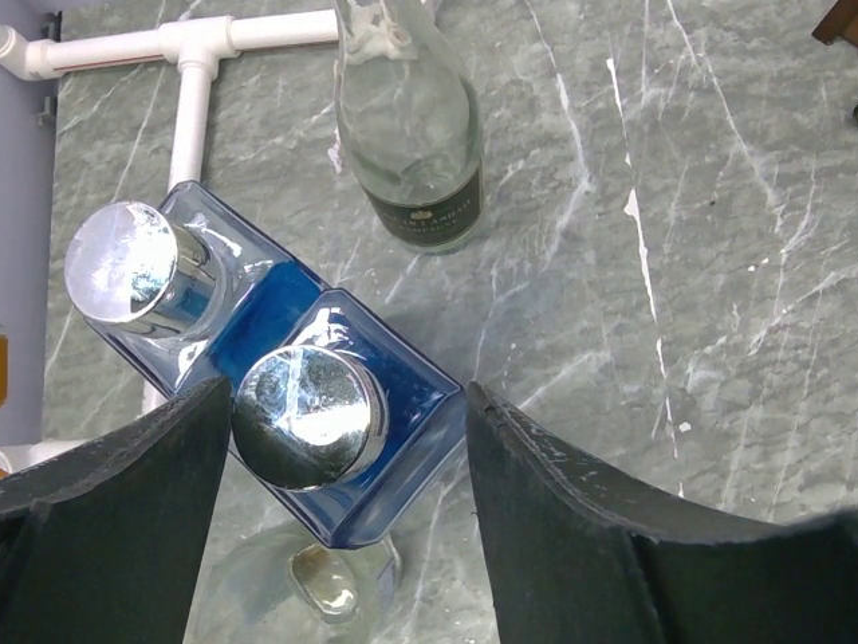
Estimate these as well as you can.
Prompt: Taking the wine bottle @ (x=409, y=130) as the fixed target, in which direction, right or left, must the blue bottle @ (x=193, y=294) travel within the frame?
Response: right

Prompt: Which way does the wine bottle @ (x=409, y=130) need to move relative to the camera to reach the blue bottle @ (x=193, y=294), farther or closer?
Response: closer

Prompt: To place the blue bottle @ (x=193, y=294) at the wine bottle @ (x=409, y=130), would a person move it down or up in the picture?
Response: up

